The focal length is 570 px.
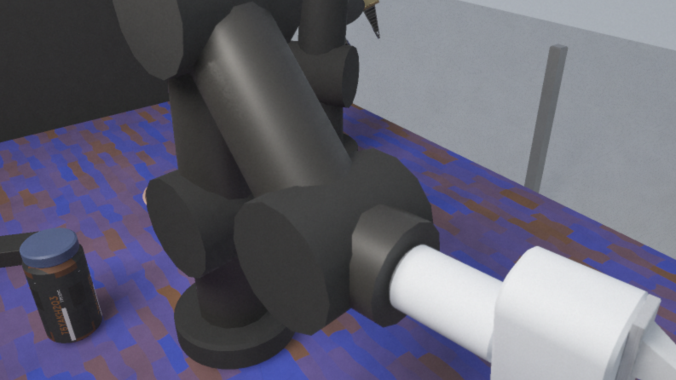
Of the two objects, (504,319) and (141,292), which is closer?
(504,319)

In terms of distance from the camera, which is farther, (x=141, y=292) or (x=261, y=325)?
(x=141, y=292)

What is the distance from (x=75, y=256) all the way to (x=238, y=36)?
1.100 feet

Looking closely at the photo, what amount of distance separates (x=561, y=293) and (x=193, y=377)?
17.08 inches

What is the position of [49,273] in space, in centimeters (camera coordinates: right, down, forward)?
(-29.9, 8.6, 59.0)

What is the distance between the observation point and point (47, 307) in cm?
61.2

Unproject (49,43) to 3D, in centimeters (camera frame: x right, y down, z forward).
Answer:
(-56.5, -28.8, 110.9)

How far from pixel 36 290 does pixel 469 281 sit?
0.473 metres

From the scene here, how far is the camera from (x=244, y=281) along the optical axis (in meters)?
0.592

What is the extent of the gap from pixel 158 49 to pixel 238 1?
0.238 ft

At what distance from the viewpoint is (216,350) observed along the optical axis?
59.5cm

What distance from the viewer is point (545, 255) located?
318mm

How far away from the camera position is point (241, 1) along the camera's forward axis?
0.431m

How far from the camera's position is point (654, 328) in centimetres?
28.4

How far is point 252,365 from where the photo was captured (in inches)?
24.10

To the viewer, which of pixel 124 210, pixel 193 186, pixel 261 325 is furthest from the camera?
pixel 124 210

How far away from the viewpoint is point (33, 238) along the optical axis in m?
0.609
